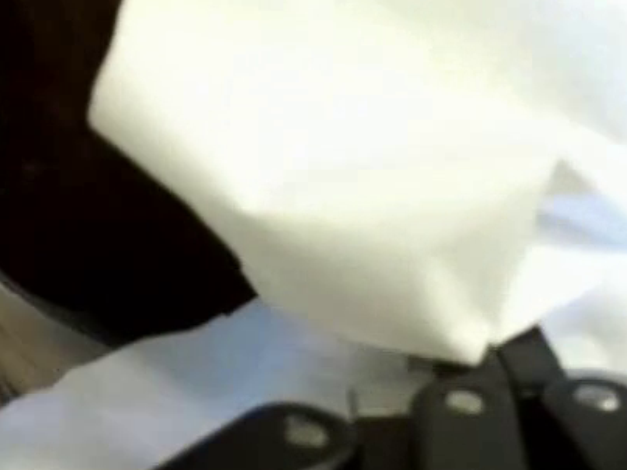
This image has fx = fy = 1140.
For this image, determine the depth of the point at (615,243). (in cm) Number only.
15.2
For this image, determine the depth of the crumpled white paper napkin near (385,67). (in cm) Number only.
14.9
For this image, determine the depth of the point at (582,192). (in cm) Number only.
15.0
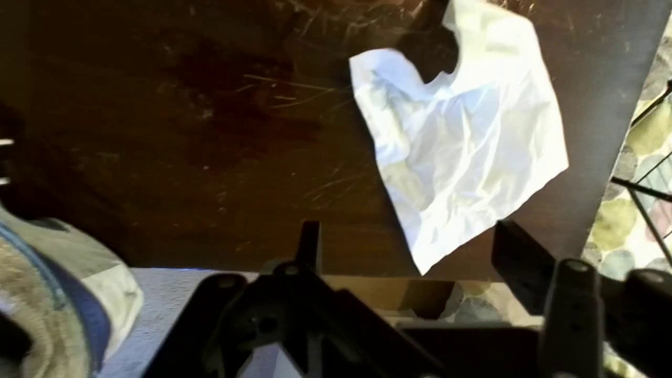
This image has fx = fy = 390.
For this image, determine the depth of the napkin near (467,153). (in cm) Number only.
32.7
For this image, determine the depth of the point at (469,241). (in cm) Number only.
36.1
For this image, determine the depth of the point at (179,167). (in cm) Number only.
26.6
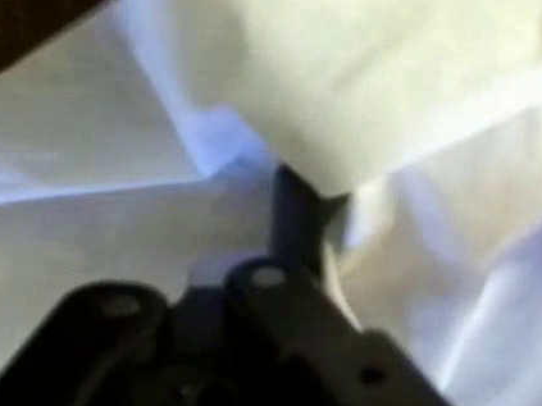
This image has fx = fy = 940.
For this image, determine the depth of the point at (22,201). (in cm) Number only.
17.0
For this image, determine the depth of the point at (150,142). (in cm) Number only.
16.5
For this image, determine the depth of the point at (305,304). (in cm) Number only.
11.8
